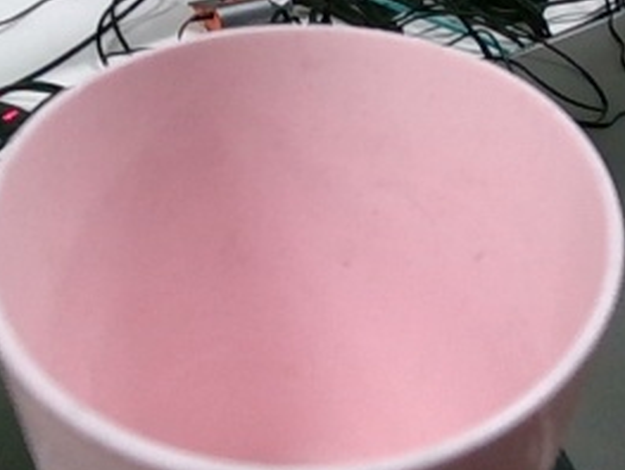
camera proximity point [217, 176] vs the pink cup near [300, 338] ... point [217, 176]
point [414, 91] distance from the pink cup near [300, 338] ... 52 mm
depth reading for point [616, 41] ... 1060 mm
point [100, 207] depth value ... 124 mm
measured depth of point [414, 91] ... 130 mm
point-to-point distance point [217, 176]–point [153, 29] ... 828 mm
